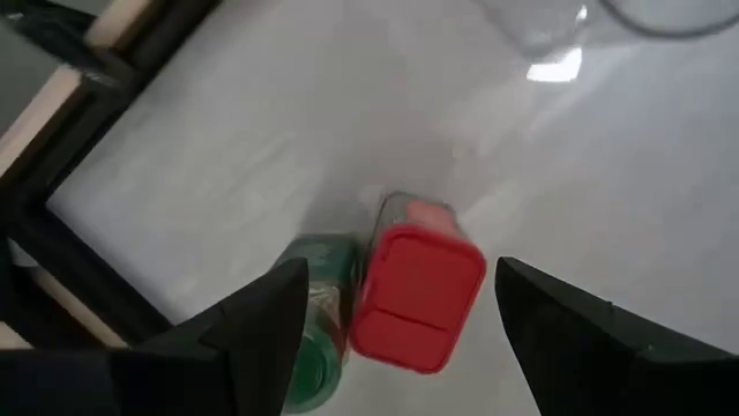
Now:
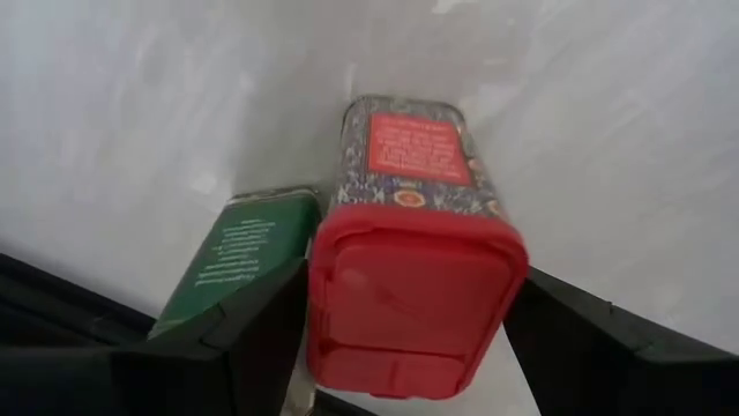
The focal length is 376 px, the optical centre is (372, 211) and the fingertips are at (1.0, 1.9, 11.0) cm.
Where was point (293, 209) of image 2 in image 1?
[345, 244]
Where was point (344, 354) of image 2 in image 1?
[377, 314]
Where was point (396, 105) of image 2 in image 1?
[419, 199]
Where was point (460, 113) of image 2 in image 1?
[456, 212]
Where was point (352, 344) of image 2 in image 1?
[383, 309]
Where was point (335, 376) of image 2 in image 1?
[365, 333]
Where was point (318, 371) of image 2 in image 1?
[355, 328]
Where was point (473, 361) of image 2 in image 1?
[454, 336]
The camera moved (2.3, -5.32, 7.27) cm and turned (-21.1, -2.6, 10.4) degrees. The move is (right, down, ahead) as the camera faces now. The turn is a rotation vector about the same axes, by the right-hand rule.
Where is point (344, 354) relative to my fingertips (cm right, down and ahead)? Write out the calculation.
Match in image 1: (377, 314)
Lens distortion: small
Corrected for the turn = (377, 314) rotated by (21.1, 2.6, -10.4) degrees = (399, 170)
Parallax in y = 170 - 354 = -184 px
Pixels from centre = 170 - 211 = -41 px
Depth = (focal length · move down - pixels from centre · move ahead) / parallax = (376 · (-5.32) - (-41) · 7.27) / (-184) = (-2000.32 - (-298.07)) / (-184) = -1702.25 / (-184) = 9.3 cm
Right of the camera = (x - centre x) · depth / focal length = (344 - 372) · 9.3 / 376 = -0.7 cm
Down from the camera = (y - centre y) · depth / focal length = (354 - 211) · 9.3 / 376 = 3.5 cm
Offset = (right, down, depth) - fingertips = (-0.7, 3.5, 9.3) - (1.0, 1.9, 11.0) = (-1.7, 1.6, -1.7) cm
Is that point where the fingertips would close? yes
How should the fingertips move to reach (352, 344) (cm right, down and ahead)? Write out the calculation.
Match in image 1: (383, 309)
Lens distortion: small
Corrected for the turn = (383, 309) rotated by (21.1, 2.6, -10.4) degrees = (404, 164)
Parallax in y = 164 - 344 = -180 px
Pixels from centre = 164 - 211 = -47 px
Depth = (focal length · move down - pixels from centre · move ahead) / parallax = (376 · (-5.32) - (-47) · 7.27) / (-180) = (-2000.32 - (-341.69)) / (-180) = -1658.63 / (-180) = 9.2 cm
Right of the camera = (x - centre x) · depth / focal length = (352 - 372) · 9.2 / 376 = -0.5 cm
Down from the camera = (y - centre y) · depth / focal length = (344 - 211) · 9.2 / 376 = 3.3 cm
Offset = (right, down, depth) - fingertips = (-0.5, 3.3, 9.2) - (1.0, 1.9, 11.0) = (-1.5, 1.4, -1.8) cm
Is that point where the fingertips would close? yes
